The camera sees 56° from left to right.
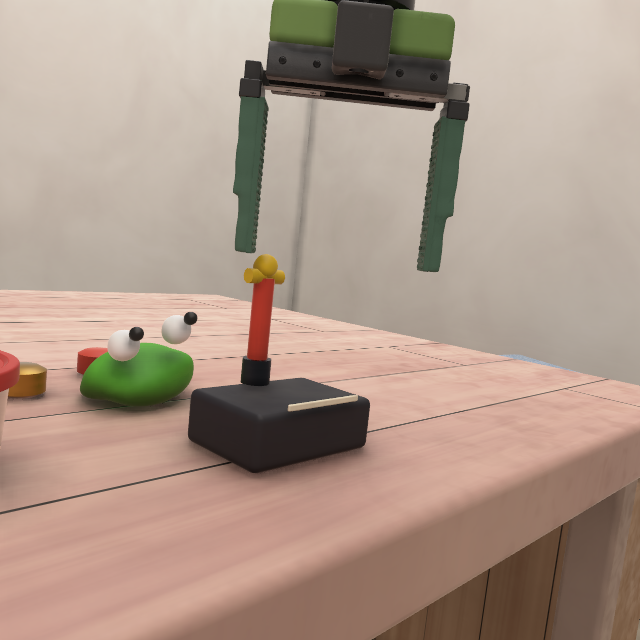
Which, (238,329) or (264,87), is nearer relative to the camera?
(264,87)

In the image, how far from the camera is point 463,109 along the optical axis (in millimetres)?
377

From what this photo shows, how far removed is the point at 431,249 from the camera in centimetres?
38.9

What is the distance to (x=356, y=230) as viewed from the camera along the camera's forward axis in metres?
2.20

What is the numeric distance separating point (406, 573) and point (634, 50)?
5.438ft

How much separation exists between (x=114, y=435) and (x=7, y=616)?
18.7 centimetres

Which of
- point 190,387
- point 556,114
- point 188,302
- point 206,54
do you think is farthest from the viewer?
point 206,54

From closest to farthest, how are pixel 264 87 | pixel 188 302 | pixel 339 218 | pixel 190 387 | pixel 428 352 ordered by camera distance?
pixel 264 87, pixel 190 387, pixel 428 352, pixel 188 302, pixel 339 218

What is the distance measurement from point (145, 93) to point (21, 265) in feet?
2.12

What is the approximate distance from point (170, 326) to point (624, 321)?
142.8 cm

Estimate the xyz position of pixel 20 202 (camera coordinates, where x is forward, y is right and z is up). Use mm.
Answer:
(1663, -824, 323)

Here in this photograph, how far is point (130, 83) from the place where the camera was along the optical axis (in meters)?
1.83

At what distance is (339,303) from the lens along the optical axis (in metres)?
2.26

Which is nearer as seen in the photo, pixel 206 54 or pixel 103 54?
pixel 103 54

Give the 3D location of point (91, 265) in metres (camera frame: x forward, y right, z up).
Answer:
(1.832, -0.693, 0.165)

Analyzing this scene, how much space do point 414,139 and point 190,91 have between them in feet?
2.47

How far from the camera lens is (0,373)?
271mm

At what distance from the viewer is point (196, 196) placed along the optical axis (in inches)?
80.84

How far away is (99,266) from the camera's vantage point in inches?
72.84

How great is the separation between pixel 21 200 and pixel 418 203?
47.25 inches

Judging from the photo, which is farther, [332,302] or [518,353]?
[332,302]

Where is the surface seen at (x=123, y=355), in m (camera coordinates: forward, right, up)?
(0.419, -0.136, -0.025)

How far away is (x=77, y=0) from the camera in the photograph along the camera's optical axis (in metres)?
1.69
